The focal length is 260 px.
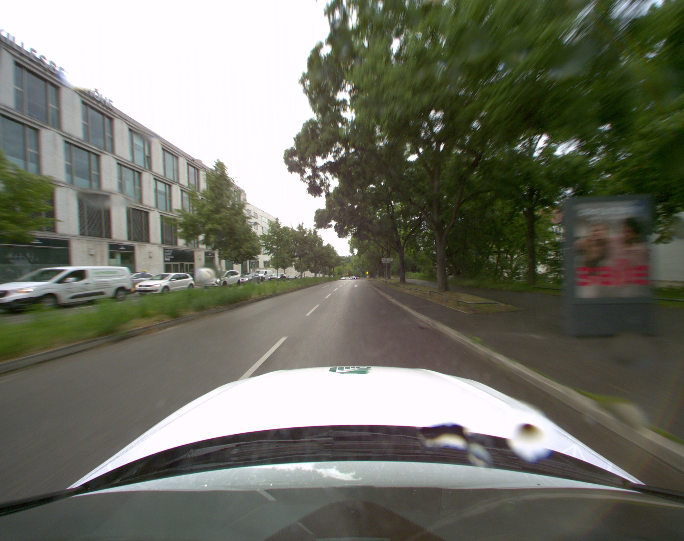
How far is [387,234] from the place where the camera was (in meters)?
23.9

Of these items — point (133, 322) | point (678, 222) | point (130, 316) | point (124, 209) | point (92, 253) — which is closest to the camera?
point (130, 316)

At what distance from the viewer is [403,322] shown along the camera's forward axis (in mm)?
7399

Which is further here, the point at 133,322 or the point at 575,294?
the point at 133,322

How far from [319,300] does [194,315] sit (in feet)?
20.1

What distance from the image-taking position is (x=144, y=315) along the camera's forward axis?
737cm

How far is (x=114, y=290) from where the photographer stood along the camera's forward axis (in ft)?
42.4

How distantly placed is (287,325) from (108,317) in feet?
13.8

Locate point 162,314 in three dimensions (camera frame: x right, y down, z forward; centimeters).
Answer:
(-570, 139, 792)

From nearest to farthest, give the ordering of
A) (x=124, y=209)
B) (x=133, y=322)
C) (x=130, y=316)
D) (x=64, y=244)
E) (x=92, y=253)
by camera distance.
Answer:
1. (x=130, y=316)
2. (x=133, y=322)
3. (x=64, y=244)
4. (x=92, y=253)
5. (x=124, y=209)

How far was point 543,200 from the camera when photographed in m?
13.3

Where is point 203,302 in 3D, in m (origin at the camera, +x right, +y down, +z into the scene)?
(-5.30, 1.24, 9.50)

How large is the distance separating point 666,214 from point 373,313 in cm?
1926

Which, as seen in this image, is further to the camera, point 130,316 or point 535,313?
point 535,313

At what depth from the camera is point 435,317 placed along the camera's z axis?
7.45m

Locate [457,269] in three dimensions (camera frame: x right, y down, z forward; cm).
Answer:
(1232, 0, 2849)

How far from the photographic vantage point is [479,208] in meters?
18.2

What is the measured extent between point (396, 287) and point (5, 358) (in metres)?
18.0

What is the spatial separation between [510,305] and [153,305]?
11133 millimetres

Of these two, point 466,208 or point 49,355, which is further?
point 466,208

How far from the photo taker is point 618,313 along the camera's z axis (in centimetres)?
465

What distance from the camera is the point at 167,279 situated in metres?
16.9

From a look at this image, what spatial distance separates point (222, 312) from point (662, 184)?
1818 cm
